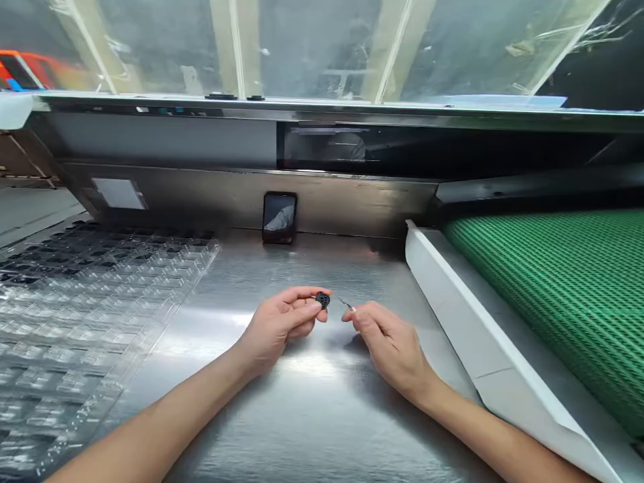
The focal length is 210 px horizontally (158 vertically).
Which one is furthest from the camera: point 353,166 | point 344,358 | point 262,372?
point 353,166

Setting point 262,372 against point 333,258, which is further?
point 333,258

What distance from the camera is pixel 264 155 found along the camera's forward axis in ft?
1.454

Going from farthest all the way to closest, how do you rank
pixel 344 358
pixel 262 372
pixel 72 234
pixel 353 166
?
1. pixel 353 166
2. pixel 72 234
3. pixel 344 358
4. pixel 262 372

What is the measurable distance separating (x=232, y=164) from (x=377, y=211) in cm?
36.6

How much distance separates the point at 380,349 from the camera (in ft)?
0.828

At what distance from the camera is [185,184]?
18.24 inches

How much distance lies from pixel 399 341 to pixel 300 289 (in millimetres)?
137

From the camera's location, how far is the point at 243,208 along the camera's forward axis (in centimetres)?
50.7

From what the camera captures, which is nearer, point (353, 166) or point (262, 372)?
point (262, 372)

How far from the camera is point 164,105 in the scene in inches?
8.60

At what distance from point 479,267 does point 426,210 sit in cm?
25.0

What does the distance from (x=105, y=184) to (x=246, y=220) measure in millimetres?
361

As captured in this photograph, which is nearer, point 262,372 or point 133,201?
point 262,372

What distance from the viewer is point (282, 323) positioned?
0.243 m

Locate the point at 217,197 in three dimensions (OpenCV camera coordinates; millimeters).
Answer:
(-262, -148, 489)

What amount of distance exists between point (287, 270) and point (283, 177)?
27.6cm

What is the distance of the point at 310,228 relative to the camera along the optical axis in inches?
22.75

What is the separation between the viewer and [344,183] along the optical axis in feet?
1.501

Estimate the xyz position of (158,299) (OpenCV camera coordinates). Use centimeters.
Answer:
(-29.6, 14.0, 34.3)

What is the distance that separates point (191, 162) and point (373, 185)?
0.404m

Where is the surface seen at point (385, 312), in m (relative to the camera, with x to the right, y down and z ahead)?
(0.077, 0.118, 0.286)

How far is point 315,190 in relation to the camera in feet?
1.561
